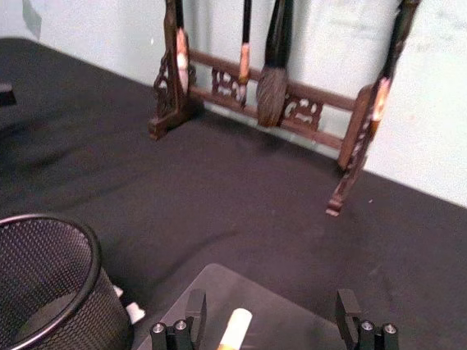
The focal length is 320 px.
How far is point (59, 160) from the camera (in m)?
0.384
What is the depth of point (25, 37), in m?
0.674
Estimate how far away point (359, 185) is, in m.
0.383
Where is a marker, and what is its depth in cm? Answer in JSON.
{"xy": [227, 343], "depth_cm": 22.6}
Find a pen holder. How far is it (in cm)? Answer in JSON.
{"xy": [48, 283], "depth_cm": 23.4}
